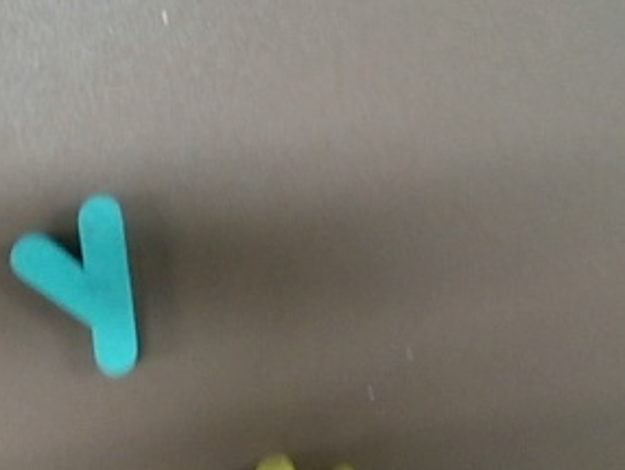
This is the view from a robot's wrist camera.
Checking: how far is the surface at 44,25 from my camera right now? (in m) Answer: 0.160m, roughly.
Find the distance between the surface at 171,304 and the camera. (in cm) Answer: Its depth is about 17.2cm.
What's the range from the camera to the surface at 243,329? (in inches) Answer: I'd estimate 6.9in.
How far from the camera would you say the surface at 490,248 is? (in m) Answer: Maybe 0.186m.
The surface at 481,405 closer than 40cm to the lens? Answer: yes
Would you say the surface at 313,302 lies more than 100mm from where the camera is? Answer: yes
